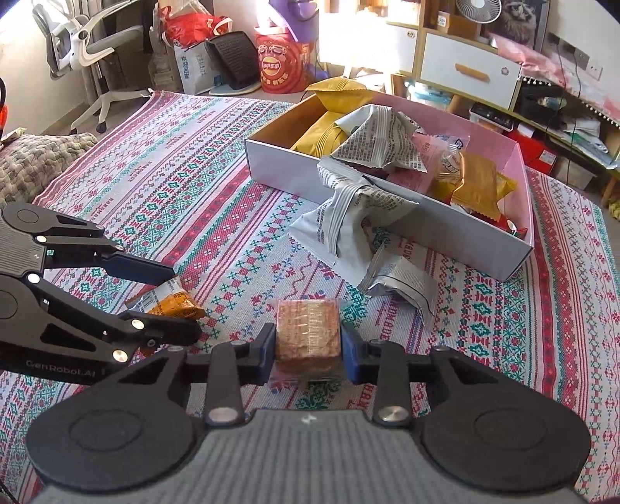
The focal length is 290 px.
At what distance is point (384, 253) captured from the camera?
0.186 m

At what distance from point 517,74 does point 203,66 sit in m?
1.430

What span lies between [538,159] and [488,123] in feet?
0.856

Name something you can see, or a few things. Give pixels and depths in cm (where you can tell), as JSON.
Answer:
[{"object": "brown cracker pack", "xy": [308, 330], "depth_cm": 13.9}, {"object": "small silver packet", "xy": [403, 279], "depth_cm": 17.4}, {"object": "office chair", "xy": [89, 43]}]

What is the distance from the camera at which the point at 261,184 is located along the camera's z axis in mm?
274

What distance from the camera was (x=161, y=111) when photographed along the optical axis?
16.24 inches

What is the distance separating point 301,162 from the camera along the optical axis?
8.76 inches

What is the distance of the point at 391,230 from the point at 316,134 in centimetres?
10.9

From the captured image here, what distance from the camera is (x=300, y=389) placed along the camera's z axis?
15.5 centimetres

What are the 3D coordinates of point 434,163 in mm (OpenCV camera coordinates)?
(109, -85, 218)

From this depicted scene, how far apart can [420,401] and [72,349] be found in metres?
0.178

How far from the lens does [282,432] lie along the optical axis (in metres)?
0.050

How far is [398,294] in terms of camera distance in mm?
194

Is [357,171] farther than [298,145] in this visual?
No

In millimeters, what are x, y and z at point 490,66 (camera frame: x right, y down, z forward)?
(649, -698, 686)

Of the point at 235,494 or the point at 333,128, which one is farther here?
the point at 333,128

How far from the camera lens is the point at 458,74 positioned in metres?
0.779

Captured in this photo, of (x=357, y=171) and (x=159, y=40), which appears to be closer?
(x=357, y=171)
